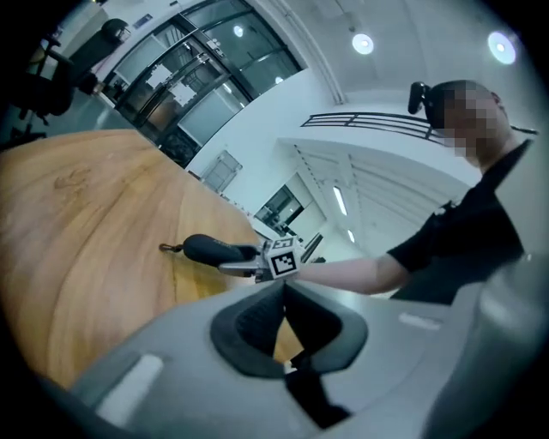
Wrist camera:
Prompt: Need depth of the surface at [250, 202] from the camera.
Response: 3.60 m.

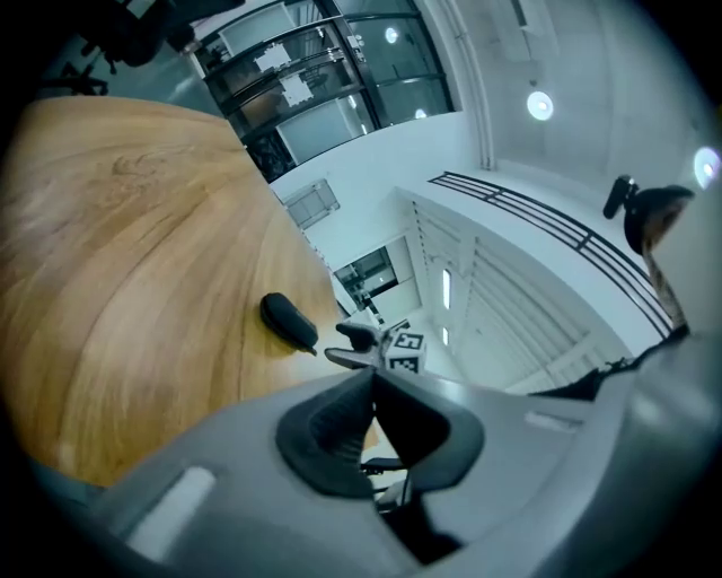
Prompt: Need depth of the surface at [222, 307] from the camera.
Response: 0.22 m.

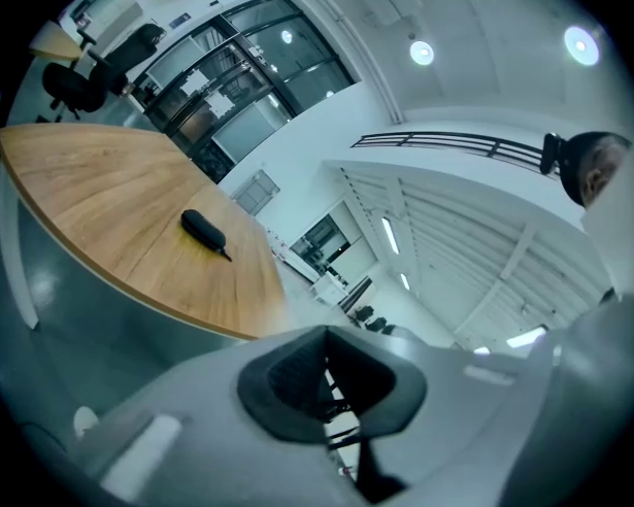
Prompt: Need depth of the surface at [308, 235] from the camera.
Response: 4.43 m.

